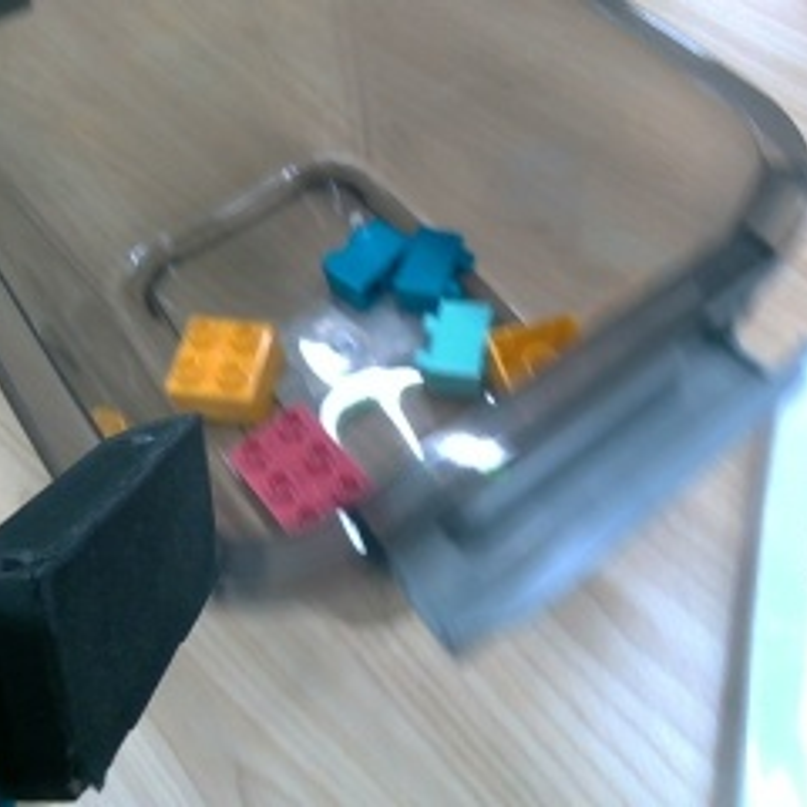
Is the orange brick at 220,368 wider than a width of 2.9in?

No

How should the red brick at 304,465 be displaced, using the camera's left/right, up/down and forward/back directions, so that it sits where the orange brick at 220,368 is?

1.2in left, 1.3in up and 0.4in forward

